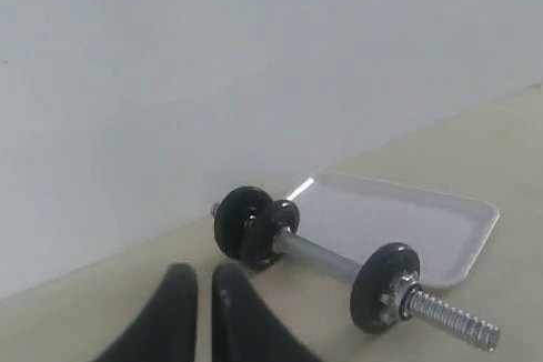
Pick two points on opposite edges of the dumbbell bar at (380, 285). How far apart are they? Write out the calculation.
Real span ≈ 27.7 cm
Opposite edges: (215, 223), (500, 331)
Span in pixels = √((500 − 215)² + (331 − 223)²) = 305 px
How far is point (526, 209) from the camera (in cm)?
64.5
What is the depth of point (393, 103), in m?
0.873
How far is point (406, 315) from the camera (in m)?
0.480
